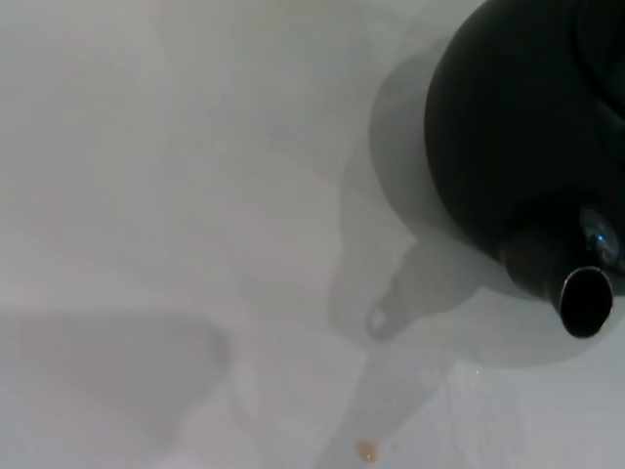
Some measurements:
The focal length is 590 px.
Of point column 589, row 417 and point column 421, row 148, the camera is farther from point column 421, row 148.
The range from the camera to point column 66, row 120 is 23.3 centimetres.
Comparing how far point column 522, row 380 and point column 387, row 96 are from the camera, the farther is point column 387, row 96.
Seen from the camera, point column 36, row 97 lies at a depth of 23.5 centimetres.
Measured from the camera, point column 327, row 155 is 24.5 centimetres away.
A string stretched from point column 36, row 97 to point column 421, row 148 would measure 15.7 centimetres.
